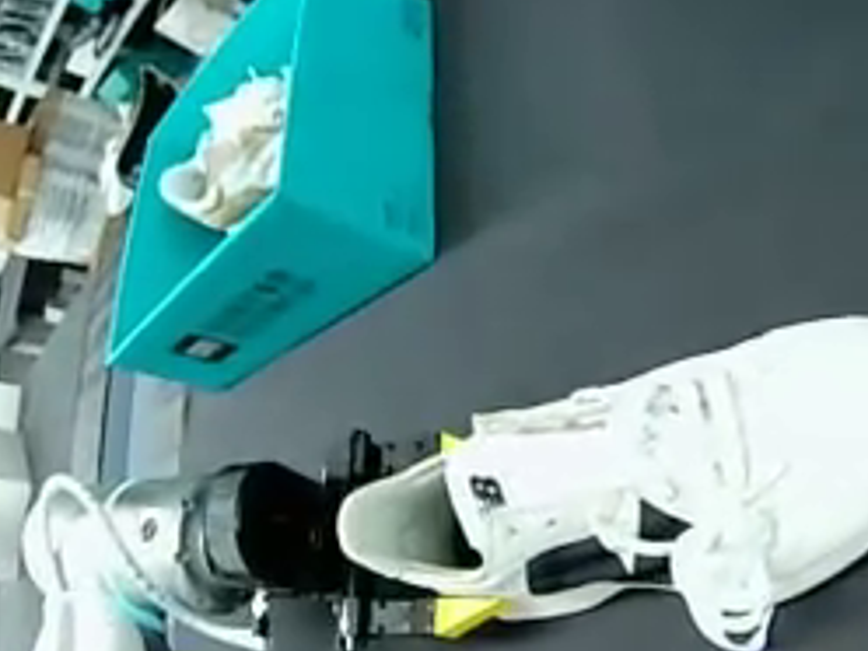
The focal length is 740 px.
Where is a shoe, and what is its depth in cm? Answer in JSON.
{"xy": [733, 474], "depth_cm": 26.9}
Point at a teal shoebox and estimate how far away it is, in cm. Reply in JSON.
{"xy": [211, 306], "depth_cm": 59.2}
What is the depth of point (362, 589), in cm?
41.1
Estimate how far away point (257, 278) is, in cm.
55.3
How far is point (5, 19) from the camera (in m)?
2.749
